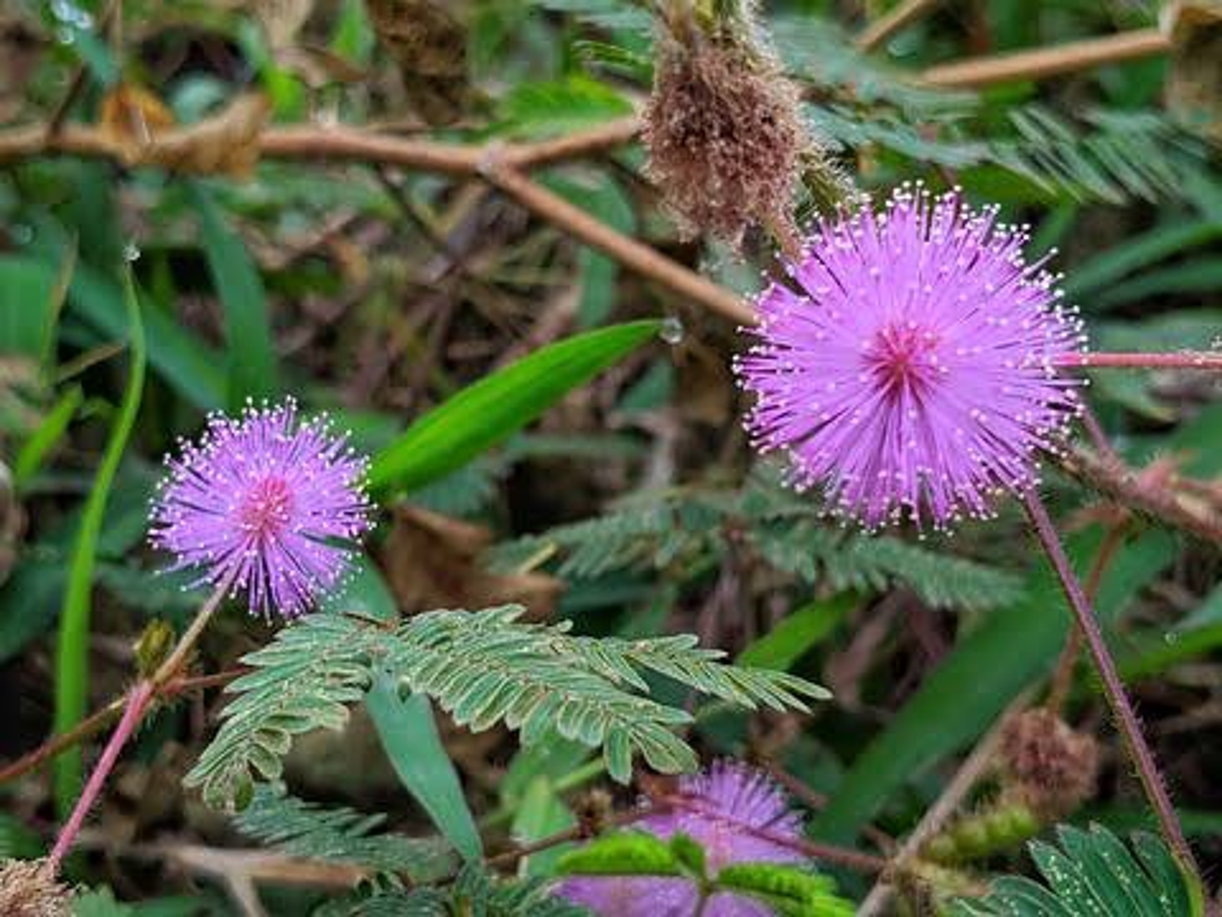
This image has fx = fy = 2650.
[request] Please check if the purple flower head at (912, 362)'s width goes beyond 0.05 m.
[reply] No
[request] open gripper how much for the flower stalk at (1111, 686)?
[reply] Approximately 0.001 m
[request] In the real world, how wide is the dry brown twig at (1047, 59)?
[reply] Approximately 0.002 m
